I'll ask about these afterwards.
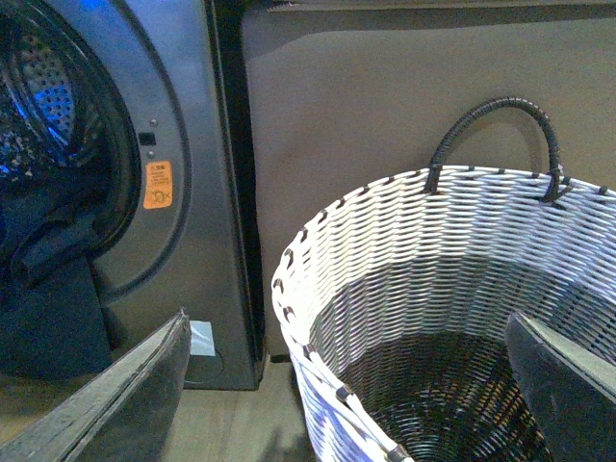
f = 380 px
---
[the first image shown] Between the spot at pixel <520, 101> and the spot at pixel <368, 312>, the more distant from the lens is the spot at pixel <368, 312>.
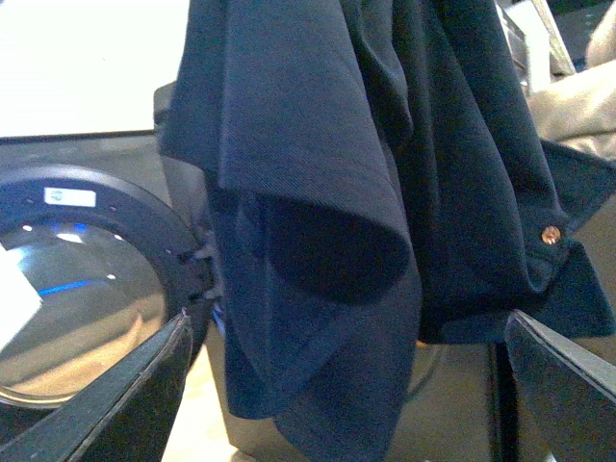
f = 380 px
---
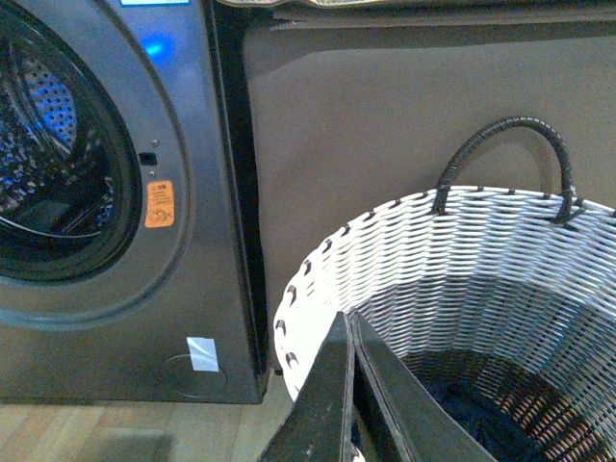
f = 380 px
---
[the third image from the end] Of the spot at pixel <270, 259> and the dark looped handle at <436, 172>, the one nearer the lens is the dark looped handle at <436, 172>.
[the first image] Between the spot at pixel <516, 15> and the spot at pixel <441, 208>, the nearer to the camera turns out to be the spot at pixel <516, 15>.
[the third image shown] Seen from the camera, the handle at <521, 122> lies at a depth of 377 mm.
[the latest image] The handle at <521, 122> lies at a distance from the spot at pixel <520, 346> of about 307 mm.
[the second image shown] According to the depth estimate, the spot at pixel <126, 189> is 646 mm from the camera.
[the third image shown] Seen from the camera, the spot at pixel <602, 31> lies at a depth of 351 mm.
